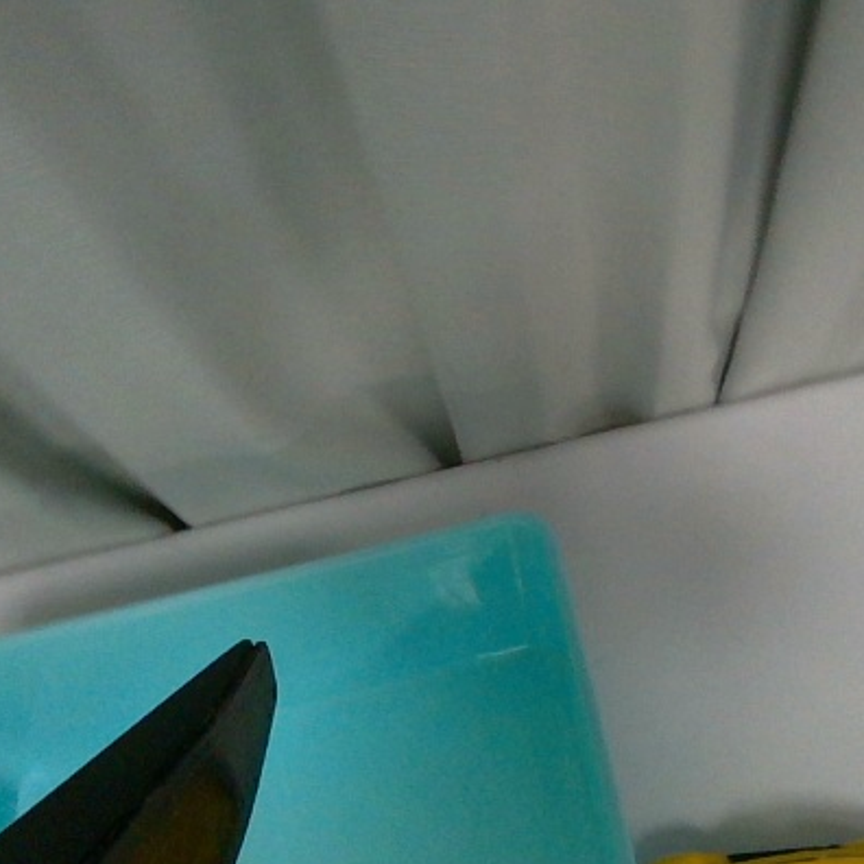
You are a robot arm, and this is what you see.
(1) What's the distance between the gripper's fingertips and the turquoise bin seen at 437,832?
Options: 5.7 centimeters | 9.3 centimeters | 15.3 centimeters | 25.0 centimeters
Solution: 25.0 centimeters
